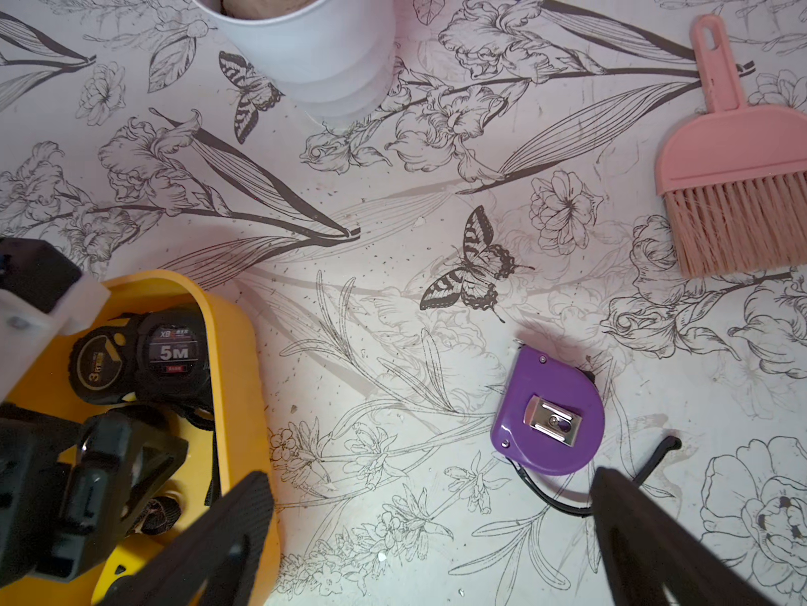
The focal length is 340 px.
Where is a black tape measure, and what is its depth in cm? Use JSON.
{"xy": [142, 356], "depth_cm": 24.5}
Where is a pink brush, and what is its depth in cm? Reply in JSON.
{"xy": [747, 165], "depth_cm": 24.9}
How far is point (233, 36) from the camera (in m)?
0.201
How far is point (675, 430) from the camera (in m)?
0.237
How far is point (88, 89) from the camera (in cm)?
34.6
